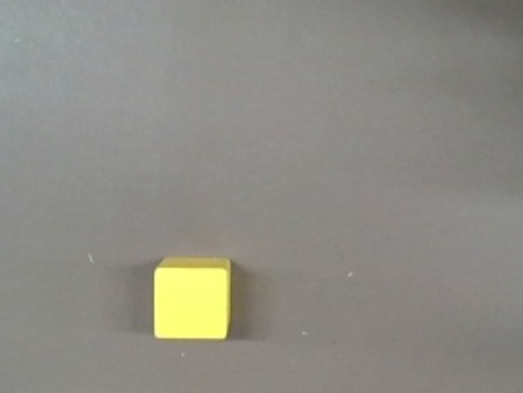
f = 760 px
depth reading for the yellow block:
51.6 centimetres
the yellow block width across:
5.1 centimetres
